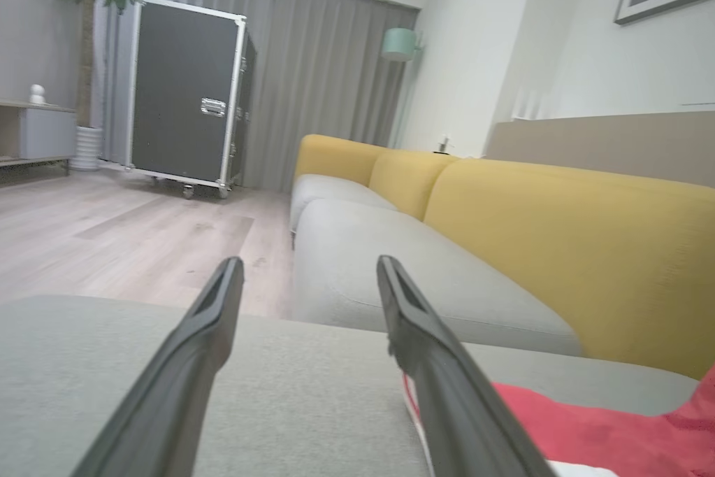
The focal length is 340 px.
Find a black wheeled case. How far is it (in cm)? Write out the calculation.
Position in the image: (186, 93)
Opposite edges: (182, 183), (196, 6)
Apparent size = sqrt((196 - 182)**2 + (183 - 6)**2) = 178 px
Physical size ~ 119.0 cm
Depth = focal length * physical size / apparent size = 340 * 119.0 / 178 = 227.3 cm
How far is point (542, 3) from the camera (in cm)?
164.9
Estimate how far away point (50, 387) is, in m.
0.265
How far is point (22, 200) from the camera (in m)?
1.838
